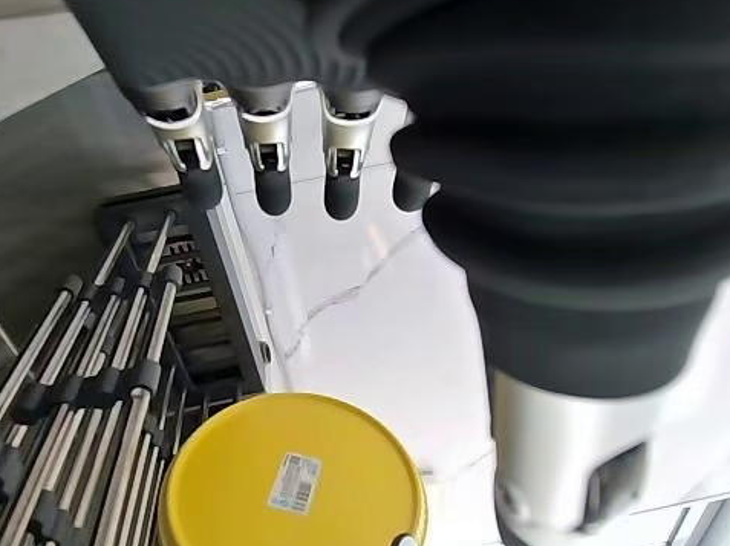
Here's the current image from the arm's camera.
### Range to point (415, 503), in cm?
34.5 cm.

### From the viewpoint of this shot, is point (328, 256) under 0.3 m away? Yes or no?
No.

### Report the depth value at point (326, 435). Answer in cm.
38.7 cm.

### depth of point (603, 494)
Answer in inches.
2.9 in.

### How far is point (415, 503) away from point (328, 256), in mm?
347 mm.

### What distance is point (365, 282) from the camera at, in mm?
649 mm.

